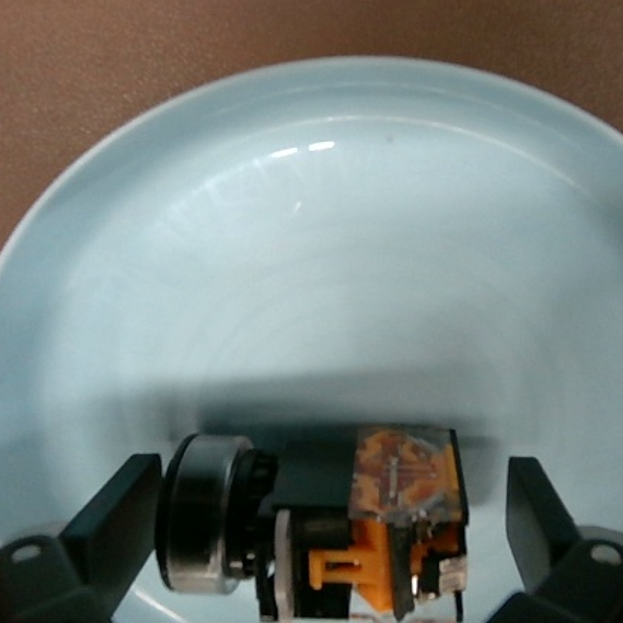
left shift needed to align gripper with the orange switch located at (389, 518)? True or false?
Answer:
False
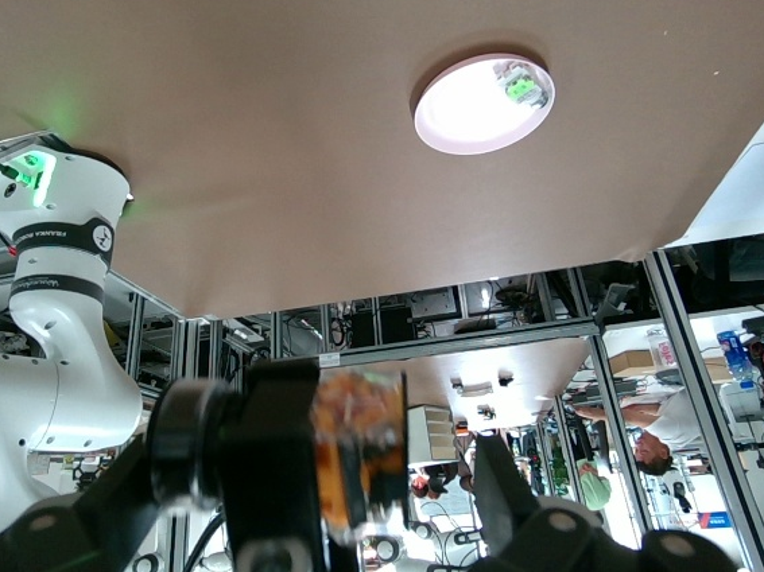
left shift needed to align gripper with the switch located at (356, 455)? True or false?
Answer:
False
